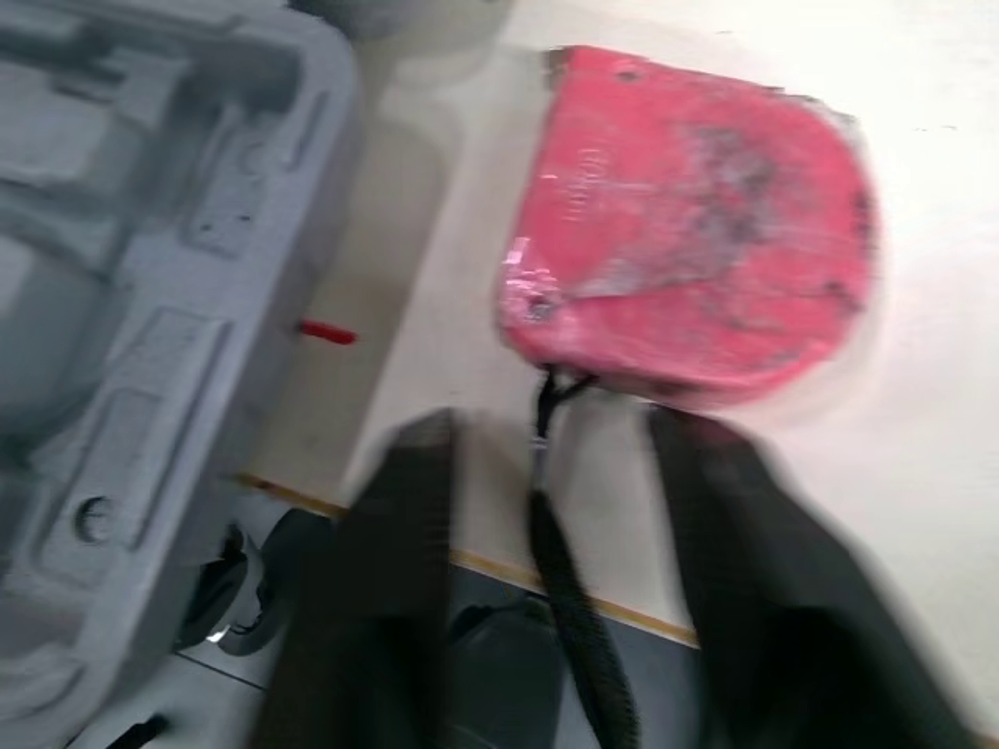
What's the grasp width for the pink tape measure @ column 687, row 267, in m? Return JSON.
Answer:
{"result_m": 0.054}
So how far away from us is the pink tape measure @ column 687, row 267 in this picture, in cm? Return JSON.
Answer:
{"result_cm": 8.8}
